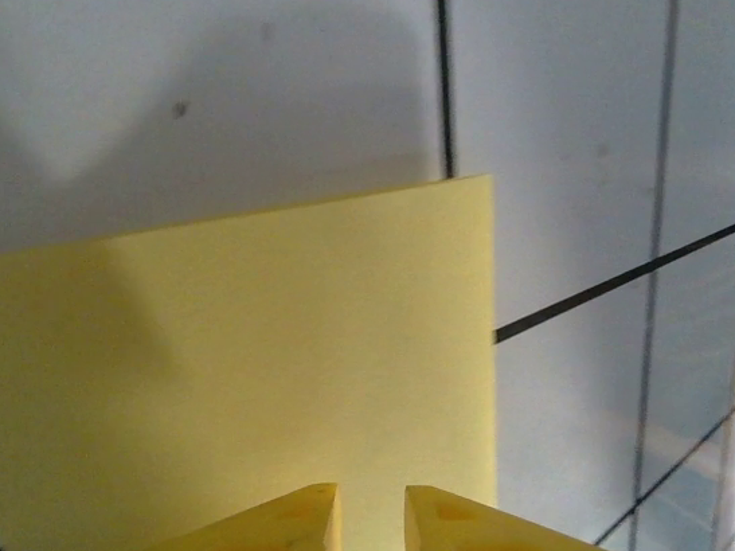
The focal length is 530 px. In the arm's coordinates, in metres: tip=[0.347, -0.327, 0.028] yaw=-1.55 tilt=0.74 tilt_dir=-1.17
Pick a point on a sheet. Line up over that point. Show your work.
Sheet: at (273, 339)
Where the gripper would land: (321, 477)
Gap right in the picture ≈ -0.010 m
Gap up in the picture ≈ 0.030 m
Picture right, in the arm's axes = (cos(yaw), sin(yaw)) = (cos(-1.55), sin(-1.55)) = (0.021, -1.000)
Picture up, in the arm's axes = (-sin(yaw), cos(yaw)) = (1.000, 0.021)
Move = gap right × picture right + gap up × picture up = -0.010 × (0.021, -1.000) + 0.030 × (1.000, 0.021) = (0.030, 0.011) m
Target = tip + move = (0.347, -0.327) + (0.030, 0.011) = (0.377, -0.316) m
Length of the move = √(0.030² + 0.011²) = 0.032 m
Lined up before moving (within 0.02 m)? 0.032 ≥ 0.02, so no
